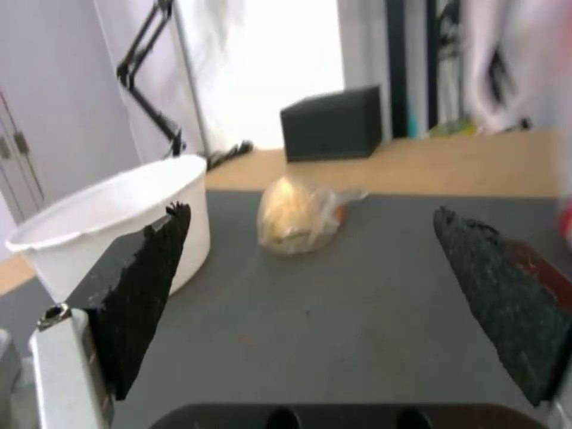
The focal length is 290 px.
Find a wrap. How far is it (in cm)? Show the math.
Position in the image: (298, 218)
Endpoints: (258, 209), (340, 225)
Apparent size = sqrt((340 - 258)^2 + (225 - 209)^2) = 84 px
Actual size ≈ 11.2 cm
Distance = focal length * actual size / apparent size = 290 * 11.2 / 84 = 38.7 cm
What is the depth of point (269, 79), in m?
0.813
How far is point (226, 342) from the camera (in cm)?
27.2
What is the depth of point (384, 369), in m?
0.209
